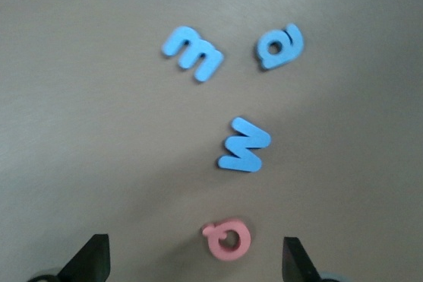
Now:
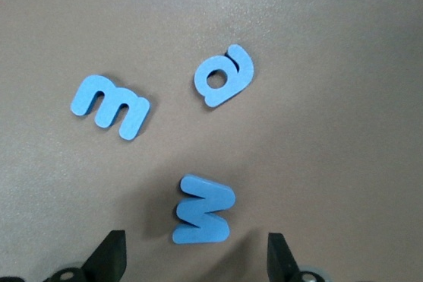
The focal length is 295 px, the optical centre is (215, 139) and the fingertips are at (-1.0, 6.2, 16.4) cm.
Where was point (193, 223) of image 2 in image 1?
[236, 154]
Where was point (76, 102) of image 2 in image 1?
[167, 45]
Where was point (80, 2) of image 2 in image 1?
out of view
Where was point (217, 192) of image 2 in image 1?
[258, 134]
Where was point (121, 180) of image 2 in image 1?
[188, 113]
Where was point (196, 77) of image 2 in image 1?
[259, 43]
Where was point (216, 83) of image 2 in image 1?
[272, 51]
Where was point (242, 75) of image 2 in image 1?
[293, 49]
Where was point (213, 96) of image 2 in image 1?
[269, 60]
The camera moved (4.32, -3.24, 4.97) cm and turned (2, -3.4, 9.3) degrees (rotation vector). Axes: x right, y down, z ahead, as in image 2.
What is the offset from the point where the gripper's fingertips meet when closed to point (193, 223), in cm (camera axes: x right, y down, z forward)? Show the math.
Same point in image 1: (236, 154)
Lens distortion: small
Without the rotation = (236, 154) rotated by (-2, 3.4, -9.3) degrees = (257, 159)
Shift in x = 257 - 193 = 64 px
Pixels from centre = 257 - 215 = 42 px
Depth = (focal length × move right - pixels from centre × move ahead) / shift = (295 × 4.32 - 42 × 4.97) / 64 = (1274.4 - 208.74) / 64 = 1065.66 / 64 = 16.7 cm
Right of the camera = (x - centre x) × depth / focal length = (193 - 215) × 16.7 / 295 = -1.2 cm
Down from the camera = (y - centre y) × depth / focal length = (223 - 139) × 16.7 / 295 = 4.8 cm
From the fingertips = (right, down, depth) - fingertips = (-1.2, 4.8, 16.7) - (-1.0, 6.2, 16.4) = (-0.2, -1.4, 0.3) cm
Between the fingers? maybe
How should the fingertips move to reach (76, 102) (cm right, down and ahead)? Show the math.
Same point in image 1: (167, 45)
Lens distortion: small
Without the rotation = (167, 45) rotated by (-2, 3.4, -9.3) degrees = (172, 64)
Shift in x = 172 - 76 = 96 px
Pixels from centre = 172 - 215 = -43 px
Depth = (focal length × move right - pixels from centre × move ahead) / shift = (295 × 4.32 - (-43) × 4.97) / 96 = (1274.4 - (-213.71)) / 96 = 1488.11 / 96 = 15.5 cm
Right of the camera = (x - centre x) × depth / focal length = (76 - 215) × 15.5 / 295 = -7.3 cm
Down from the camera = (y - centre y) × depth / focal length = (102 - 139) × 15.5 / 295 = -1.9 cm
From the fingertips = (right, down, depth) - fingertips = (-7.3, -1.9, 15.5) - (-1.0, 6.2, 16.4) = (-6.3, -8.1, -0.9) cm
Between the fingers? no
